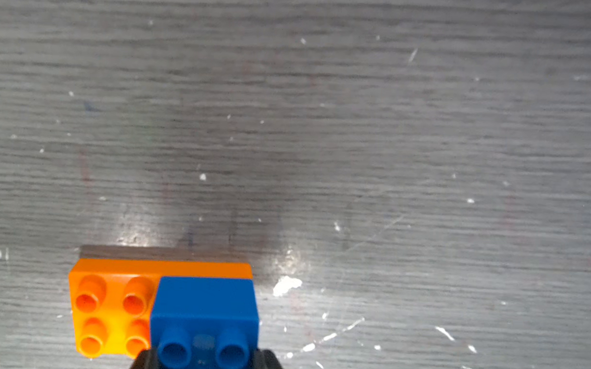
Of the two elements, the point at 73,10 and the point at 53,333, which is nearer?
the point at 73,10

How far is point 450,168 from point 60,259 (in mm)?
137

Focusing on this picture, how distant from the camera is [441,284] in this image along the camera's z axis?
0.132 metres

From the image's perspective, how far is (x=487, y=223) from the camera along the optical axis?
128 mm

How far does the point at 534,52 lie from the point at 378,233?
0.217 ft

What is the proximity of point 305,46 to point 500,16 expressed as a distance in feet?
0.180

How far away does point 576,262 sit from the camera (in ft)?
0.453

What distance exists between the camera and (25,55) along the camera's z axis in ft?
0.270

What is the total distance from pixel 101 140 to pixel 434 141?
107 mm

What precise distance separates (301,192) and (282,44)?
4.4 cm

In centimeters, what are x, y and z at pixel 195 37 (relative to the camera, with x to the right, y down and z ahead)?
(-3.0, -4.1, 9.2)

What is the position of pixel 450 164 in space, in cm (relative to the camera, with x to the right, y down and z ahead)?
(4.7, -0.6, 11.9)

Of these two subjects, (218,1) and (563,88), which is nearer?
(218,1)

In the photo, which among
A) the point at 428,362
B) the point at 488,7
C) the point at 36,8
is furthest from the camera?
the point at 428,362

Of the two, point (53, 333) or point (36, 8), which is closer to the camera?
point (36, 8)

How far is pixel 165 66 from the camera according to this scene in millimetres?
92

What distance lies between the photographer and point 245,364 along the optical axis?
0.086m

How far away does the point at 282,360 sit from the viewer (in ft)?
0.428

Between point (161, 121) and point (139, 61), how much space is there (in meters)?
0.018

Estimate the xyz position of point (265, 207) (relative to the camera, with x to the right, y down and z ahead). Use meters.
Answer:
(-0.011, 0.007, 0.111)

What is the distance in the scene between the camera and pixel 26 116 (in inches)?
3.42

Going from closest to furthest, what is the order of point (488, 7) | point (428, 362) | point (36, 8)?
point (36, 8) → point (488, 7) → point (428, 362)

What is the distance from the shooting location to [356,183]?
0.377ft
